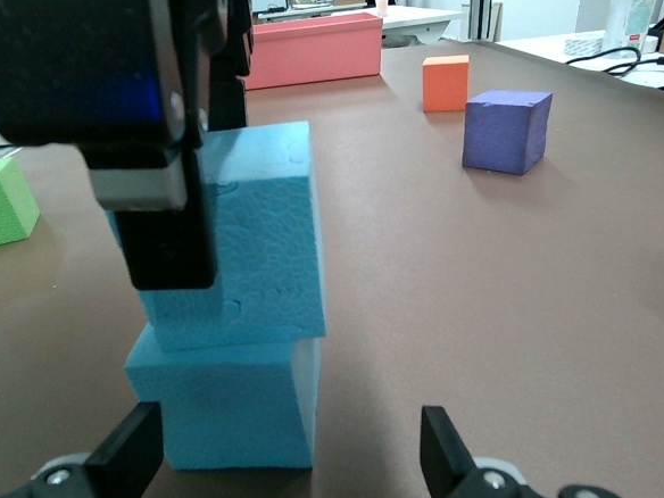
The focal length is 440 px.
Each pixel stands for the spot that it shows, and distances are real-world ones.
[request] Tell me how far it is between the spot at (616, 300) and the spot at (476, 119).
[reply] 8.6 in
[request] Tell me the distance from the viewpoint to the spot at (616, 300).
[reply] 9.7 in
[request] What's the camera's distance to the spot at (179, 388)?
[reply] 6.0 in
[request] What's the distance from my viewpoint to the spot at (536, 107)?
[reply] 14.9 in
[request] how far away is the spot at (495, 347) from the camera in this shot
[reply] 8.8 in
